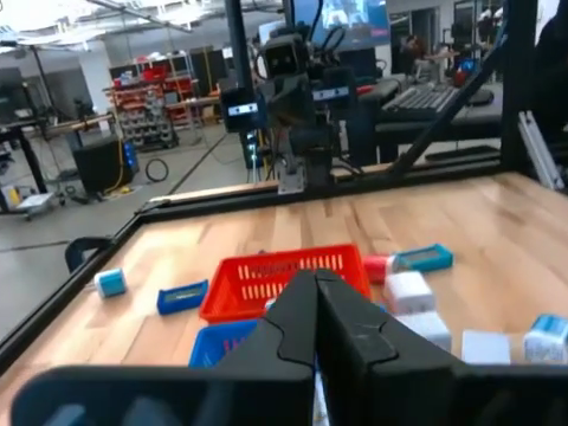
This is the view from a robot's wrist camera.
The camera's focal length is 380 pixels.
the spot at (x=357, y=123) observed depth:
101.9 cm
the spot at (x=353, y=103) observed depth:
51.1 cm
the spot at (x=58, y=170) observed depth:
473.3 cm
the spot at (x=308, y=156) observed depth:
72.2 cm
the spot at (x=453, y=398) observed depth:
3.7 cm
